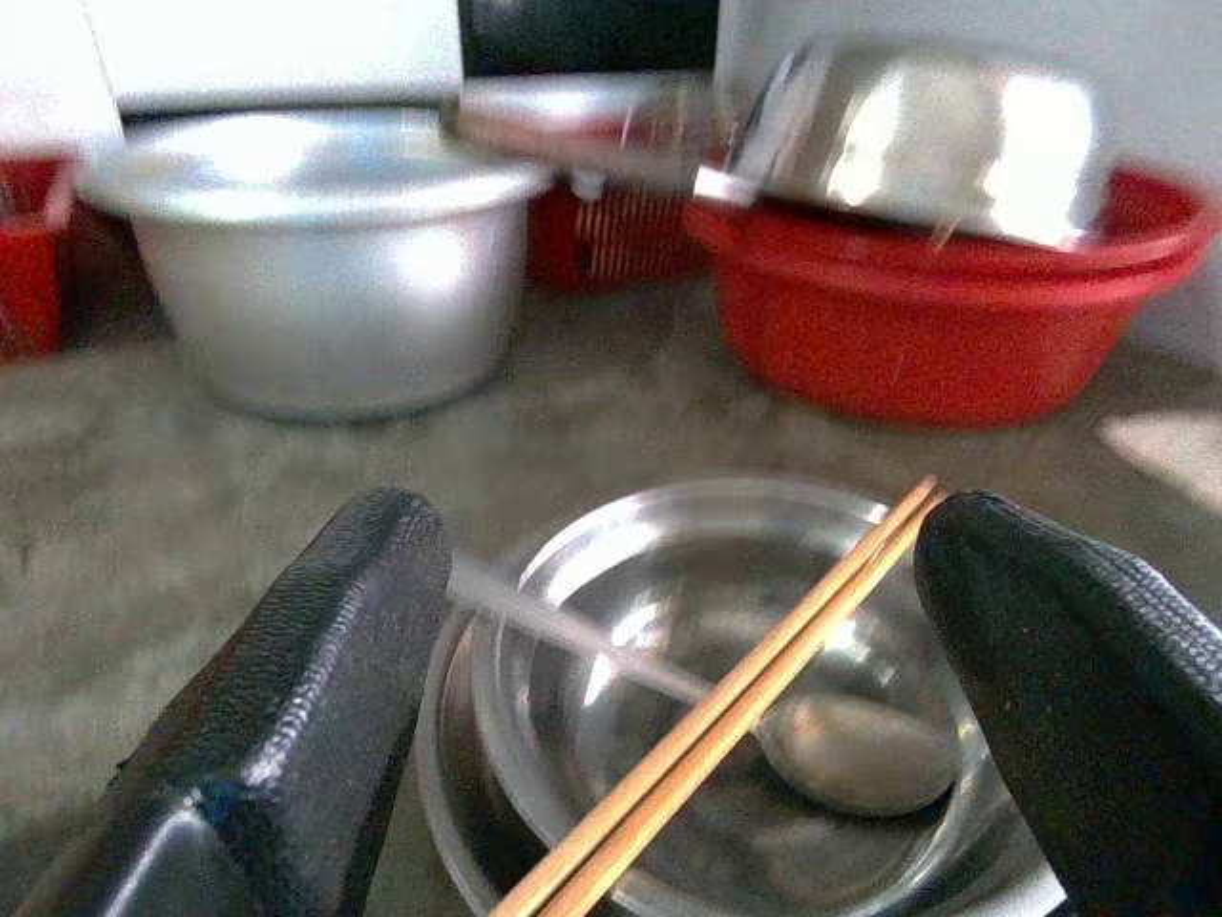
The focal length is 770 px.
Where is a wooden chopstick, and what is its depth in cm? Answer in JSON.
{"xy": [888, 539], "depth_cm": 23.9}
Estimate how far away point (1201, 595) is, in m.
0.30
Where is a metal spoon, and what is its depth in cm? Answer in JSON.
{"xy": [854, 755], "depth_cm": 21.5}
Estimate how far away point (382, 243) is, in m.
0.35
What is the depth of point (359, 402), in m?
0.40
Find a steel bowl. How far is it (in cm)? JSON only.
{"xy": [333, 256], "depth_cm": 34.4}
